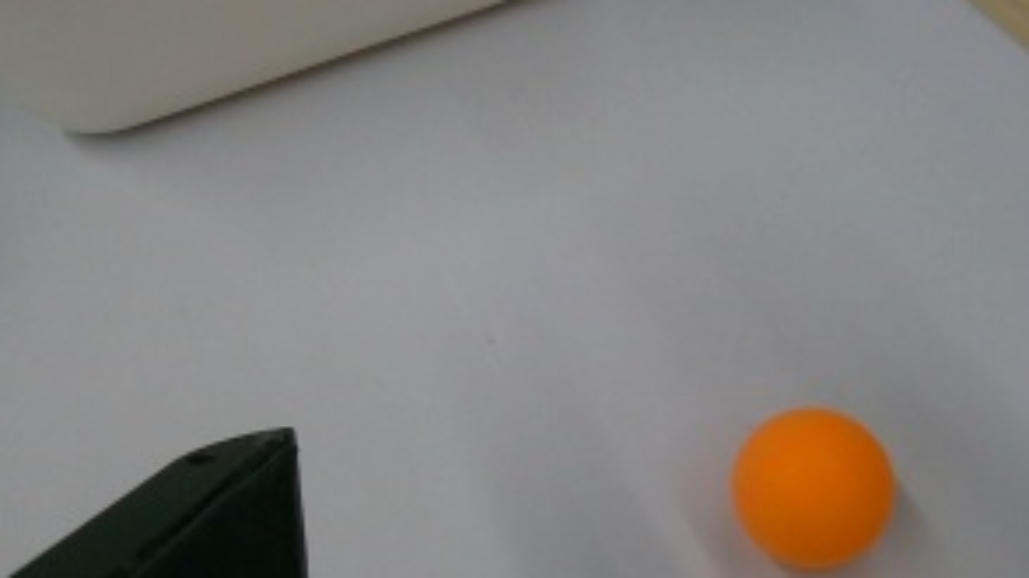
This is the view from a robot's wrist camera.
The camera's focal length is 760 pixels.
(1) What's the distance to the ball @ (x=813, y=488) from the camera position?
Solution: 181 mm
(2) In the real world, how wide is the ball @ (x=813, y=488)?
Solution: 40 mm
